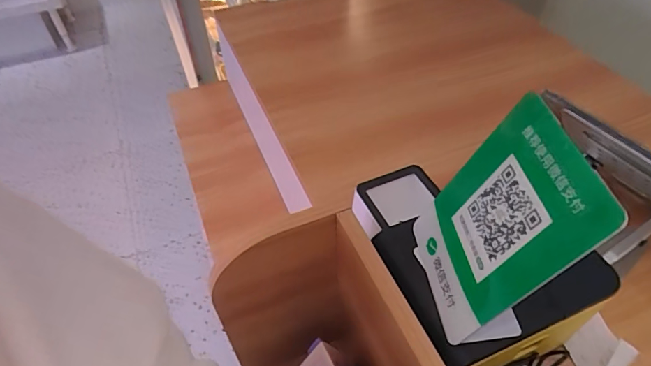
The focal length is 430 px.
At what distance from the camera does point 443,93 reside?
743 mm

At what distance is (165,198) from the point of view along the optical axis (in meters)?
1.80

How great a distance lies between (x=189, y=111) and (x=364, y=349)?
75.8cm

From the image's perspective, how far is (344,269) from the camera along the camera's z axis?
45.5 centimetres

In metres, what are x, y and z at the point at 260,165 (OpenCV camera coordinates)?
(-0.128, -0.034, 0.853)

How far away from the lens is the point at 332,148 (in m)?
0.65

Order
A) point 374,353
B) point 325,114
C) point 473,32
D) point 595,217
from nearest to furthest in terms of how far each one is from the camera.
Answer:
point 595,217, point 374,353, point 325,114, point 473,32

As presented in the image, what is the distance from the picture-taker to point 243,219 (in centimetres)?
80.1

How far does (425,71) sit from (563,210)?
1.882 ft

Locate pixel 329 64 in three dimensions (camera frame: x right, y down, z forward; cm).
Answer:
(0.7, -22.2, 80.9)

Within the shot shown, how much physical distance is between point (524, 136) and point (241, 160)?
0.64 m

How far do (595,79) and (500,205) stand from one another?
1.979 ft

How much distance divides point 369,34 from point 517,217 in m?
0.66

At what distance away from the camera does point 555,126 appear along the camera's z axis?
0.877 feet

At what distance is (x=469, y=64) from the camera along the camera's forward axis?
79.5cm

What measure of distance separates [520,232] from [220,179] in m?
0.66

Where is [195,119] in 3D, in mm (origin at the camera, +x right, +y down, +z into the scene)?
(-304, -148, 1012)

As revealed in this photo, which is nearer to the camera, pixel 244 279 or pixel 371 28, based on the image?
pixel 244 279

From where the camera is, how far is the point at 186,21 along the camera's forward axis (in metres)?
1.02

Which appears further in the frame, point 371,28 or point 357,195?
point 371,28

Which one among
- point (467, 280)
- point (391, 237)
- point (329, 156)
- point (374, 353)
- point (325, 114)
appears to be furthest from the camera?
point (325, 114)

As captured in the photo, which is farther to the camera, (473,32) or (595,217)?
(473,32)

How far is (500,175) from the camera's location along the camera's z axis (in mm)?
309
